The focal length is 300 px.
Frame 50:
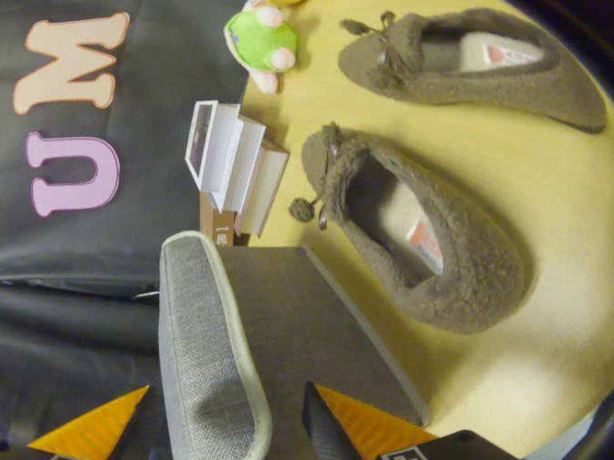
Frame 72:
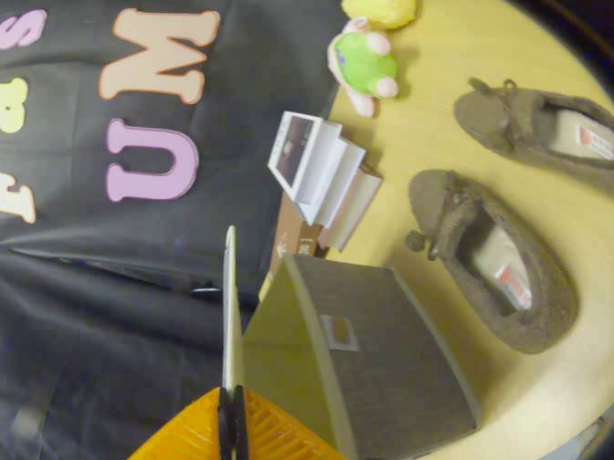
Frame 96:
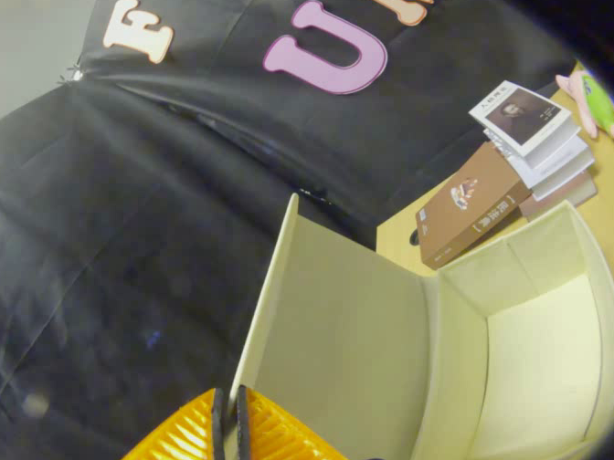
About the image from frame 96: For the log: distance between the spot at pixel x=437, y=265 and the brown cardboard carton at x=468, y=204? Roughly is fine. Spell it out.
One hundred sixty-one millimetres.
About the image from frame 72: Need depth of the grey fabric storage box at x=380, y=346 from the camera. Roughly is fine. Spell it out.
Two hundred twenty-nine millimetres.
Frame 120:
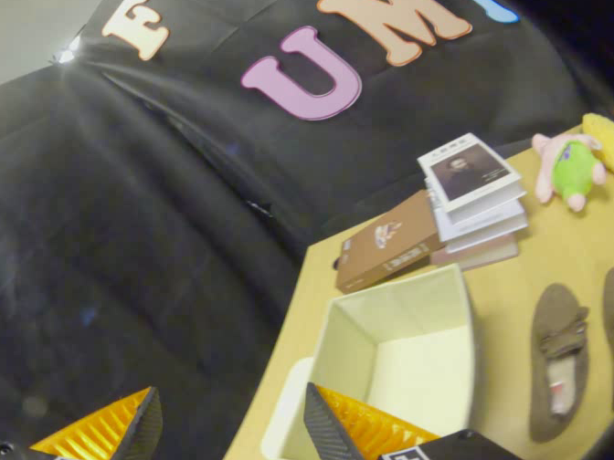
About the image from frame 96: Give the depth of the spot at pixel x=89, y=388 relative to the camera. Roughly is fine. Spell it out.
Three hundred eighty-three millimetres.
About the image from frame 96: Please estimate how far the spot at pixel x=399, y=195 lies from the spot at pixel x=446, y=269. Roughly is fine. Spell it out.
Six hundred seventy-four millimetres.
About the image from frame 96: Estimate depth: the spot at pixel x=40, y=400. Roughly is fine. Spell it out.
Three hundred seven millimetres.
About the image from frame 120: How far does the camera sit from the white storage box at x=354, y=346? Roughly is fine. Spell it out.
Four hundred forty millimetres.
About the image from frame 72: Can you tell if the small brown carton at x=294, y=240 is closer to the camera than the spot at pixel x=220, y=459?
No.
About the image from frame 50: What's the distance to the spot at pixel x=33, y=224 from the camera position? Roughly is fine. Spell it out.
Seven hundred nine millimetres.
